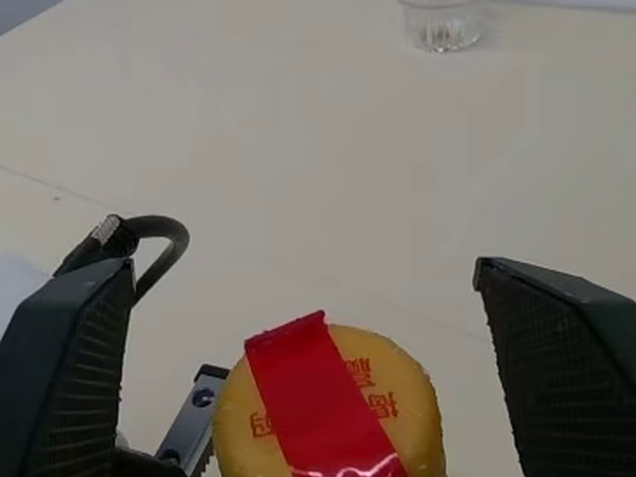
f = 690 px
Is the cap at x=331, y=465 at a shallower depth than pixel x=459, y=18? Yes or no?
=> yes
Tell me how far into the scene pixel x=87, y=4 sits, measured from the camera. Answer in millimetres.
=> Looks like 774 mm.
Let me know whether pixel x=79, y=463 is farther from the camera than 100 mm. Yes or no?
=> no
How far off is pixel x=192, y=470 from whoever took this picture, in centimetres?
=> The depth is 19 cm.
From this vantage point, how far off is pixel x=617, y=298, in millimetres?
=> Approximately 85 mm.
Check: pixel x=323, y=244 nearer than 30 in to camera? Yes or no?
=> yes
